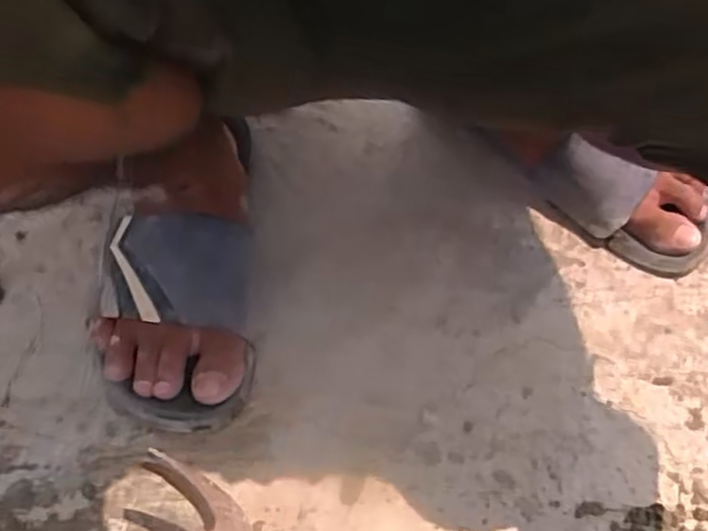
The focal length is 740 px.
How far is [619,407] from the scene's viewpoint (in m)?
0.55

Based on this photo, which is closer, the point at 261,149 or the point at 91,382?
the point at 91,382

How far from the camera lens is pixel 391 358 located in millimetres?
563

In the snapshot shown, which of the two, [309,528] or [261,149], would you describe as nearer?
[309,528]

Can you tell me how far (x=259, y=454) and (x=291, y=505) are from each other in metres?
0.04

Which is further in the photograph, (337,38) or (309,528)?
(309,528)

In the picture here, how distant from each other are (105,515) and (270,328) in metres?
0.17

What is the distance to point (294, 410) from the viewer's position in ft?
1.73

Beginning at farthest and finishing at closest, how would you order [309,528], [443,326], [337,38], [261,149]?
[261,149], [443,326], [309,528], [337,38]

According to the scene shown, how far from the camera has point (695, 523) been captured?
495 millimetres

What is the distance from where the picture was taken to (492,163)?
0.68 meters

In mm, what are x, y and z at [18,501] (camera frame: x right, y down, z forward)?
(-218, 153, 478)

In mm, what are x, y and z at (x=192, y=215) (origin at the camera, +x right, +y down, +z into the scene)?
(-115, -35, 530)

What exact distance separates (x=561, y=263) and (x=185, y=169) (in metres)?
0.32

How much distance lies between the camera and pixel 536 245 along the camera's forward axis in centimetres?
62.9

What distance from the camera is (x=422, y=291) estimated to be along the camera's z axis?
0.60 metres

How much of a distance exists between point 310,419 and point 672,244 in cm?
33.2

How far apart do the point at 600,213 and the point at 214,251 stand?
0.32 m

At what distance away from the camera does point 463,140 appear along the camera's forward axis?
68.5 cm

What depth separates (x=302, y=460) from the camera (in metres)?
0.51

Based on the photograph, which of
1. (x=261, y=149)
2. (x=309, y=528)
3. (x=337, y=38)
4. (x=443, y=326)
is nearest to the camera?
(x=337, y=38)

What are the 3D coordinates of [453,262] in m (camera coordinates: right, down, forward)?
(0.084, -0.002, 0.623)

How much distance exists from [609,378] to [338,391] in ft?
0.68
